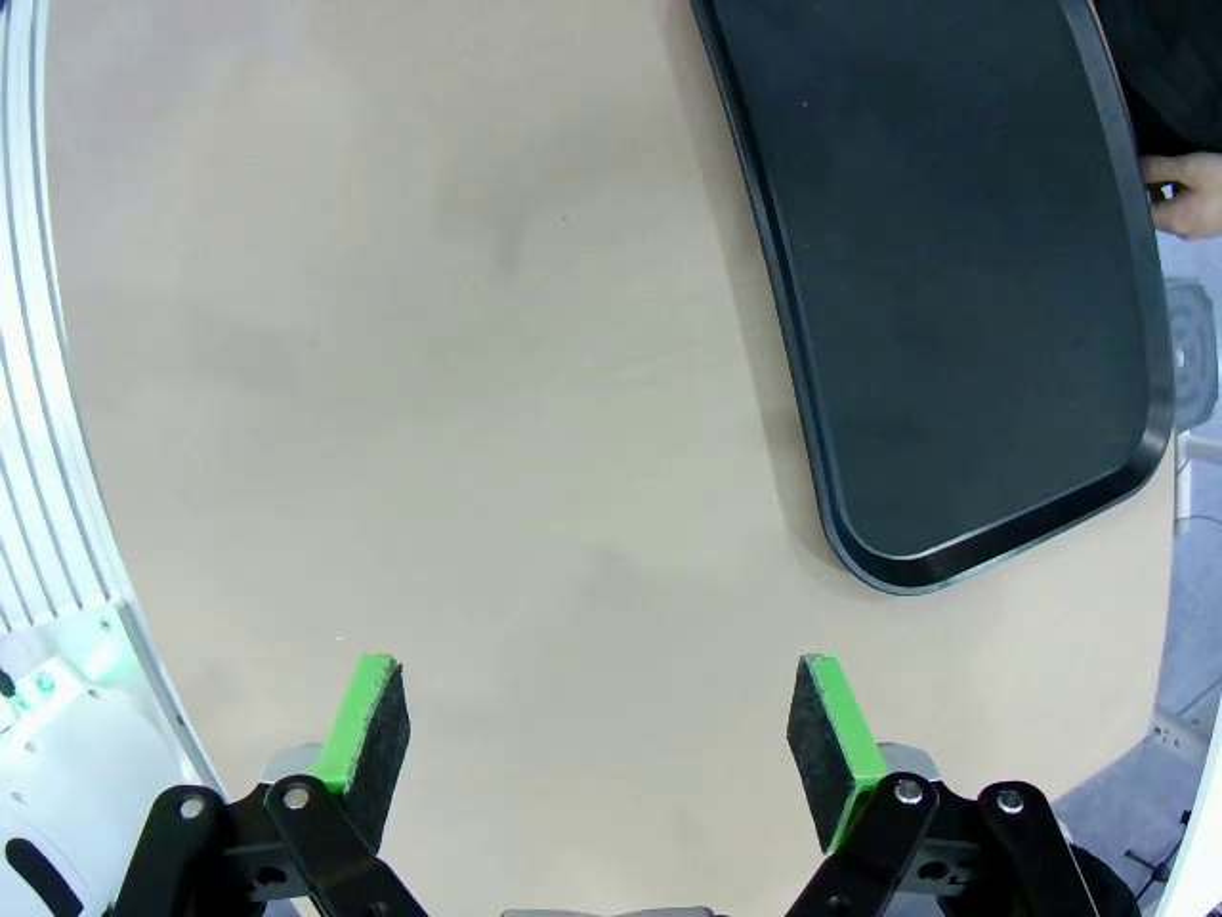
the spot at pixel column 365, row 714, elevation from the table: 180mm
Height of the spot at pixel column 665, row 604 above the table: 0mm
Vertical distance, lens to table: 283mm
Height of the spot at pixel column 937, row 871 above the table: 220mm
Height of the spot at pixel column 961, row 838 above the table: 222mm
